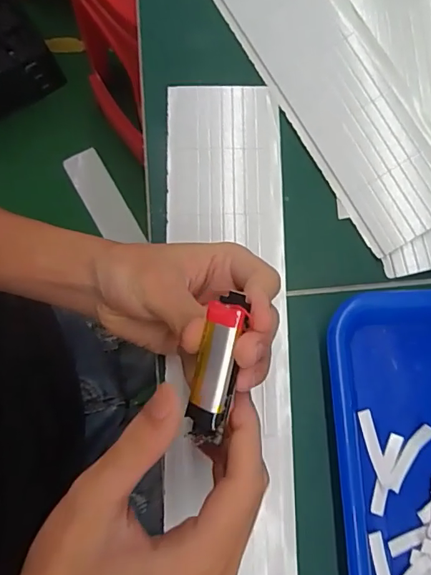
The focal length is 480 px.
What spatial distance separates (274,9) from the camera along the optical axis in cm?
35.1

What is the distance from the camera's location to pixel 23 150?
119.3 cm

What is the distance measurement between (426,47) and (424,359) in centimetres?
21.9

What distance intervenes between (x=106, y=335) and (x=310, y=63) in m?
0.353

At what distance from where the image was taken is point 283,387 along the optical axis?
31.5cm

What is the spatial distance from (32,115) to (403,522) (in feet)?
3.946

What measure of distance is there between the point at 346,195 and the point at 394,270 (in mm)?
62

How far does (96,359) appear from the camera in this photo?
52.8 centimetres

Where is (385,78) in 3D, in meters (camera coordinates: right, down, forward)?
(0.119, -0.146, 0.319)

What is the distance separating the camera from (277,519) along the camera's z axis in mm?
296

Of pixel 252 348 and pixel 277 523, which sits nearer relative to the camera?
pixel 252 348

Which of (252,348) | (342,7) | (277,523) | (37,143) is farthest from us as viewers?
(37,143)

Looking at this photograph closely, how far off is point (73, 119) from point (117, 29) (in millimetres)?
462

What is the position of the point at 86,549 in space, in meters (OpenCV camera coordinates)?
(-0.051, 0.106, 0.204)

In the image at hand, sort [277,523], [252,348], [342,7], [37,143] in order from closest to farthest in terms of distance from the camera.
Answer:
[252,348] → [277,523] → [342,7] → [37,143]

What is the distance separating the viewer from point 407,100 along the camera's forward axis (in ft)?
1.040

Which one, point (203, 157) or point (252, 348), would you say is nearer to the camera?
point (252, 348)

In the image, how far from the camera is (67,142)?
1.176 metres

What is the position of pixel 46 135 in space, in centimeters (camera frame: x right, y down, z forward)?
(-39.9, -37.0, 118.1)

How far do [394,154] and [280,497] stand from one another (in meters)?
0.238

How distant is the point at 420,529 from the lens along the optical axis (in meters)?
0.290

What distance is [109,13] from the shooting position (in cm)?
73.7
